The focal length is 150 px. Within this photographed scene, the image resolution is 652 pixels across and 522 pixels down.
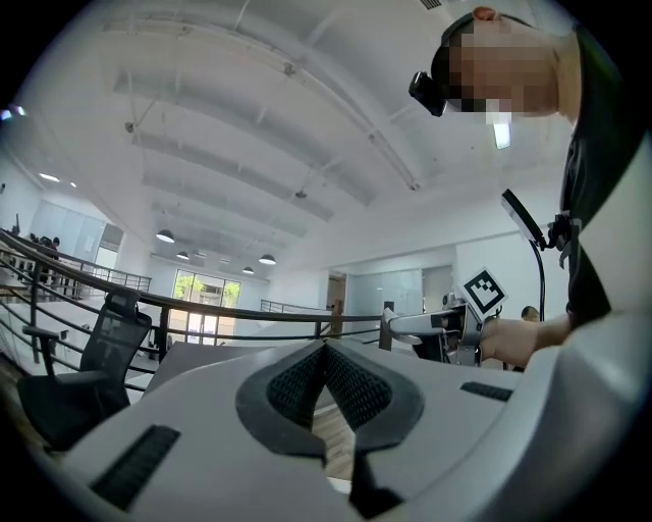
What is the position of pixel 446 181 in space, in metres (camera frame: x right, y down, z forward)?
(2.301, -1.531, 2.311)

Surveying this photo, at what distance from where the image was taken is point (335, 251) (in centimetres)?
430.6

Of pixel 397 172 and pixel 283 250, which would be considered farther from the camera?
pixel 283 250

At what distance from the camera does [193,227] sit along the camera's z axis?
16.587ft

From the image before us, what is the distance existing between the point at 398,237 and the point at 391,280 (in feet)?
7.966

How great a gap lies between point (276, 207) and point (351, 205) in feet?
7.488

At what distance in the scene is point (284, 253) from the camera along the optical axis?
6640 mm

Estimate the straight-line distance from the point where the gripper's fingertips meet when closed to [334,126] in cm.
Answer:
294.4

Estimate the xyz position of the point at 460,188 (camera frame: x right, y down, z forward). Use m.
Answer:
(2.478, -1.361, 2.140)

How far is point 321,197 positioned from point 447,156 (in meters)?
3.003

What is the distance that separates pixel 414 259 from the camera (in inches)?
156.67

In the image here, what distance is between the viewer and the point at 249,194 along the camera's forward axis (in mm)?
3919

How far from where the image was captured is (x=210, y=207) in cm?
426.5

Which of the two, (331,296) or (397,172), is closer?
(397,172)

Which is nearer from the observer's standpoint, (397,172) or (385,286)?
(397,172)

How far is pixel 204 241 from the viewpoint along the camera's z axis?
588.8 centimetres

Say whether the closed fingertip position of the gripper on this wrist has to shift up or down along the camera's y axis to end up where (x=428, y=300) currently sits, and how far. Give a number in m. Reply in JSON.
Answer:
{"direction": "down", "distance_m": 1.089}

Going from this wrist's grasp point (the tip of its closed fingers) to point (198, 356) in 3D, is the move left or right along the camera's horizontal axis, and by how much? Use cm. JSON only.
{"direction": "left", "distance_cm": 83.9}

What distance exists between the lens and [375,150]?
2141mm

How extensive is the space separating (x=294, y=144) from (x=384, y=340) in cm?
395.2

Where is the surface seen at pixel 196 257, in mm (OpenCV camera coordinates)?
(-5899, -202, 5773)

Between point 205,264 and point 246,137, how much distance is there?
582.5cm

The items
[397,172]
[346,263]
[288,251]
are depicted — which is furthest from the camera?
[288,251]

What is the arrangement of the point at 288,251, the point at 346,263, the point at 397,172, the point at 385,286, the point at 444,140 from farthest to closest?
the point at 288,251, the point at 385,286, the point at 346,263, the point at 397,172, the point at 444,140

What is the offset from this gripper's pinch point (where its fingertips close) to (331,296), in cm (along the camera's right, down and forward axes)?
(20.7, 135.3, 609.9)

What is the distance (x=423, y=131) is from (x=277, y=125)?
2334mm

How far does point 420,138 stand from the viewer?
5.907 feet
